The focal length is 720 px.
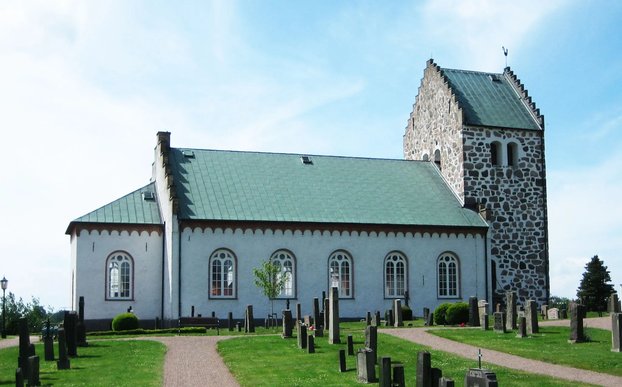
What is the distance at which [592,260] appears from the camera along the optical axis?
50.1 meters

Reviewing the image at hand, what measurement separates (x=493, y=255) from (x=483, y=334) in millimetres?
14082

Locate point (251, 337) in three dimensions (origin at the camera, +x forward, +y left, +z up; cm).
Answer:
(2677, 220, -534)

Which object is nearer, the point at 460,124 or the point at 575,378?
the point at 575,378

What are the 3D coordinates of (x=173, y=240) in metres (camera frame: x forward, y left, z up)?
(34.56, 6.56, -2.26)

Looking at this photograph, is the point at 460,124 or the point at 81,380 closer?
the point at 81,380

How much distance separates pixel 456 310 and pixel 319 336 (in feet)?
26.4

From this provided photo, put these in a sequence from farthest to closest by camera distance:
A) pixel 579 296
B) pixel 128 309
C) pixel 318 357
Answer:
1. pixel 579 296
2. pixel 128 309
3. pixel 318 357

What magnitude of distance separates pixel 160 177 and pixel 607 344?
24.1 m

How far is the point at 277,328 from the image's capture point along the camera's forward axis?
3247 centimetres

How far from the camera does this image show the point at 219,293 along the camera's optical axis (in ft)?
116

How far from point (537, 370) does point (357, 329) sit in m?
12.2

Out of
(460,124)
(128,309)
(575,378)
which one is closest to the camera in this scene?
(575,378)

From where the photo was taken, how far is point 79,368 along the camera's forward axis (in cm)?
2058

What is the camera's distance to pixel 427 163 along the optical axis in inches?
1777

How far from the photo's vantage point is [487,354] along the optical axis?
2198cm

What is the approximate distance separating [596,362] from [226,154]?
2609 centimetres

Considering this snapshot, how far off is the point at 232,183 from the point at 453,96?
45.9 ft

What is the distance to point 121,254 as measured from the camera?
35656mm

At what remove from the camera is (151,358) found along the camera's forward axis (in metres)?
21.8

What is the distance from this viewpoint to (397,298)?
123 ft

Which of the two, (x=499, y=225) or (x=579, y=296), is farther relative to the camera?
(x=579, y=296)

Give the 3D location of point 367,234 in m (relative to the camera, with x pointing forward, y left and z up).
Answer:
(37.50, -2.95, -2.13)
